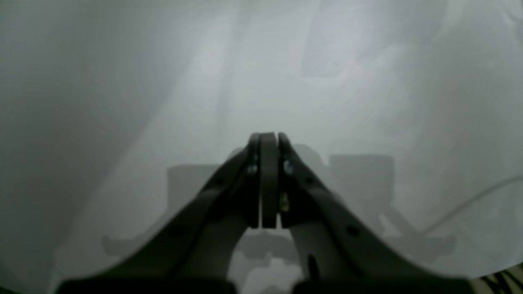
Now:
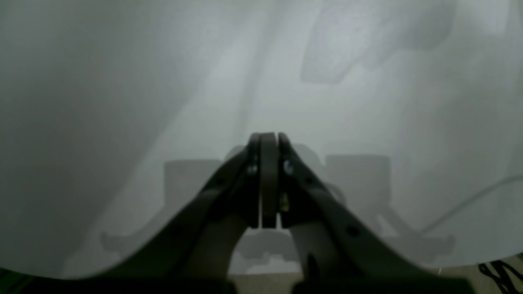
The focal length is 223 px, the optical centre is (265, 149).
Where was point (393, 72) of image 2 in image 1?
[377, 99]
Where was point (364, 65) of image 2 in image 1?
[349, 93]
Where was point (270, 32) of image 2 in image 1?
[258, 64]
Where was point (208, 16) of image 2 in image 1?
[200, 50]
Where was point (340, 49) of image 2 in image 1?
[326, 78]
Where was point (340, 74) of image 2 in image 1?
[327, 101]
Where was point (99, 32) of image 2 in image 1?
[97, 66]
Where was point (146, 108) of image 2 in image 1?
[143, 136]
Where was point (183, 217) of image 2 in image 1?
on the gripper
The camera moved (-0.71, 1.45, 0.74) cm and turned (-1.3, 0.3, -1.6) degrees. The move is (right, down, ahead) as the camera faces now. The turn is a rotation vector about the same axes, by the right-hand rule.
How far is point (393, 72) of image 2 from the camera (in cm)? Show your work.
In image 1: (377, 99)
Lens distortion: small
Corrected for the turn = (377, 99) rotated by (1.3, -0.3, 1.6) degrees = (378, 97)
Parallax in y = 97 - 72 = 25 px
Pixels from centre = 97 - 149 = -52 px
Depth = (focal length × move down - pixels from centre × move ahead) / parallax = (223 × 1.45 - (-52) × 0.74) / 25 = (323.35 - (-38.48)) / 25 = 361.83 / 25 = 14.5 cm
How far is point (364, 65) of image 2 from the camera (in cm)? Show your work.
In image 1: (349, 93)
Lens distortion: small
Corrected for the turn = (349, 93) rotated by (1.3, -0.3, 1.6) degrees = (350, 90)
Parallax in y = 90 - 65 = 25 px
Pixels from centre = 90 - 149 = -59 px
Depth = (focal length × move down - pixels from centre × move ahead) / parallax = (223 × 1.45 - (-59) × 0.74) / 25 = (323.35 - (-43.66)) / 25 = 367.01 / 25 = 14.7 cm
